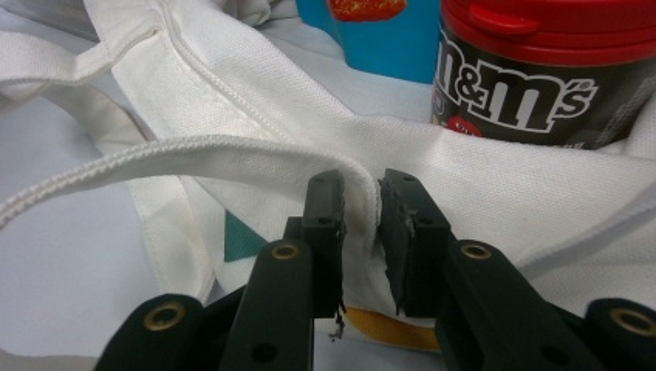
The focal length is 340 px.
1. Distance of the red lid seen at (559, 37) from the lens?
7.5 centimeters
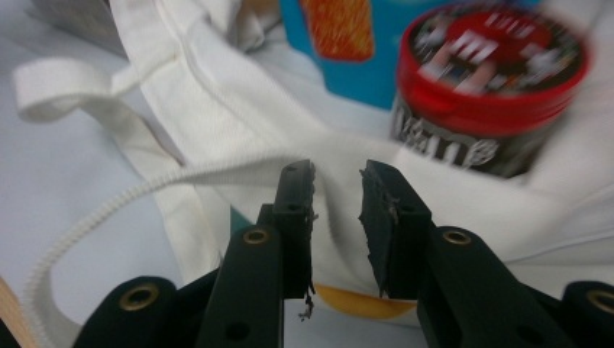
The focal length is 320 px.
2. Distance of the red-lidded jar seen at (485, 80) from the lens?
10.4 centimeters
